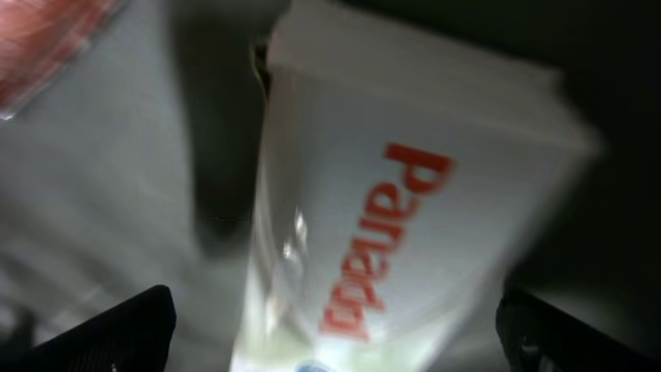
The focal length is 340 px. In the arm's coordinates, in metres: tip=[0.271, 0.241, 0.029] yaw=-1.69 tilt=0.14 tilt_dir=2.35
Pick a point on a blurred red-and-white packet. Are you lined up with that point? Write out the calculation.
Blurred red-and-white packet: at (52, 41)
Where the gripper would land: (329, 305)
Error right in the picture ≈ -0.047 m
Error up in the picture ≈ 0.070 m
Picture right, in the arm's axes = (cos(yaw), sin(yaw)) = (cos(-1.69), sin(-1.69)) = (-0.119, -0.993)
Picture up, in the arm's axes = (-sin(yaw), cos(yaw)) = (0.993, -0.119)
Move = error right * picture right + error up * picture up = -0.047 * (-0.119, -0.993) + 0.070 * (0.993, -0.119) = (0.075, 0.038) m
Target = tip + move = (0.271, 0.241) + (0.075, 0.038) = (0.346, 0.279) m
Length of the move = sqrt(0.075^2 + 0.038^2) = 0.084 m
Lined up (within 0.02 m)? 0.084 >= 0.02, so no
